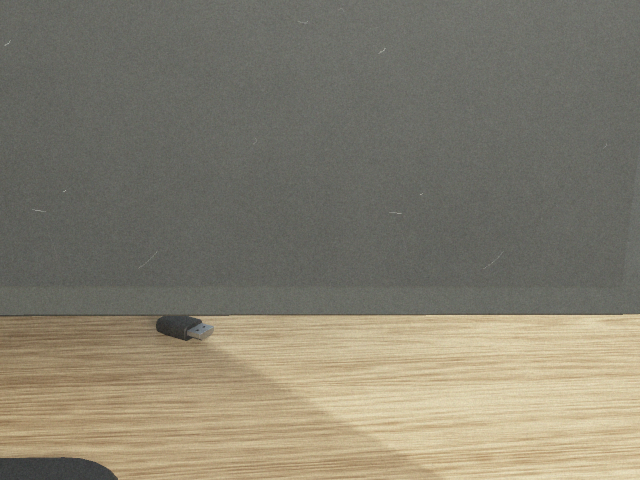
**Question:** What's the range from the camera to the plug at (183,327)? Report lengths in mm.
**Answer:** 686 millimetres

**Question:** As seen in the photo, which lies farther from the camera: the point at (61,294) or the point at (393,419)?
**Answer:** the point at (393,419)

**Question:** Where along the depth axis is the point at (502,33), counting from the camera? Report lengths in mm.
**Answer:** 408 millimetres

